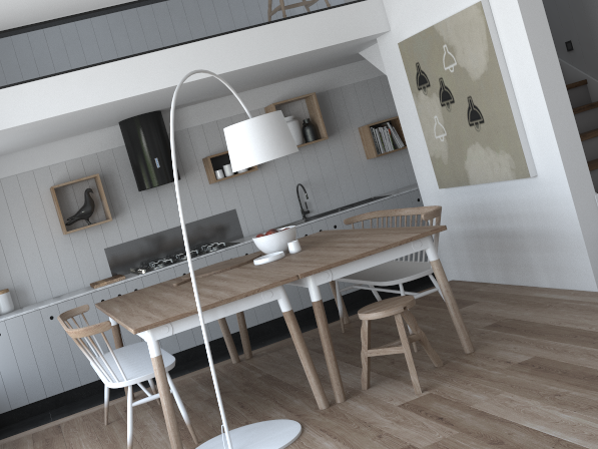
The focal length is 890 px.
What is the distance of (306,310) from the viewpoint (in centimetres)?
839

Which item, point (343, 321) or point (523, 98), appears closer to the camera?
point (523, 98)

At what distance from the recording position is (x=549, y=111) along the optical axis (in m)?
5.66

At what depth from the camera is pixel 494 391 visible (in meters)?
4.37

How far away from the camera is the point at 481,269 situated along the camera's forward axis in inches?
278

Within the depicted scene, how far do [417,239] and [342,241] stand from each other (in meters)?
0.91

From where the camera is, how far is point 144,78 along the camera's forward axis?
661 cm

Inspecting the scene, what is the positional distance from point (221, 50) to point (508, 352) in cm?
327

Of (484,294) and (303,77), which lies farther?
(303,77)

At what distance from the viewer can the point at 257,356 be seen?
22.1 feet

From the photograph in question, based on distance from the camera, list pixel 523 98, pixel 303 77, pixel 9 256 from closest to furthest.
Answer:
pixel 523 98 → pixel 9 256 → pixel 303 77

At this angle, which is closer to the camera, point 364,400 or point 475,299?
point 364,400

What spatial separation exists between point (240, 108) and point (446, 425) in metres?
5.32

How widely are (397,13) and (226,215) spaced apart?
9.03ft

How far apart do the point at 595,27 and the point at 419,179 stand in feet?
6.05

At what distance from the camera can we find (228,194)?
876 cm

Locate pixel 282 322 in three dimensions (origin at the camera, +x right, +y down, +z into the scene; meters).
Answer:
(-0.15, 0.91, 8.32)

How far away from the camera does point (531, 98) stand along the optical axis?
18.9 ft

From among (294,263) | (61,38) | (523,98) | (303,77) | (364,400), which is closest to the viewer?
(364,400)

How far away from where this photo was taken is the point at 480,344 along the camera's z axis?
5.30 m

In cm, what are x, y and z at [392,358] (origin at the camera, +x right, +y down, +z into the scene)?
(58, 83, 555)

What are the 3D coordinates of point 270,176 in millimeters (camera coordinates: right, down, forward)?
(-285, -480, 8896)

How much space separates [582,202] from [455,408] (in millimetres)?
2052
